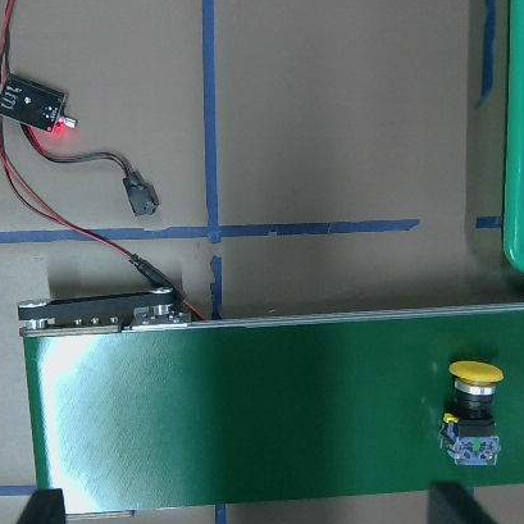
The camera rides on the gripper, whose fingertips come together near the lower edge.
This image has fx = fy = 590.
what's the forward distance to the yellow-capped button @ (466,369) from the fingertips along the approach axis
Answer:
Approx. 12.2 inches.
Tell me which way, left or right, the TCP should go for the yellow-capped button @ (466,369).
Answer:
Right.
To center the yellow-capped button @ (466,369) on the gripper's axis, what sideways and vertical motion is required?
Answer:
7.9 inches right; 1.8 inches down.
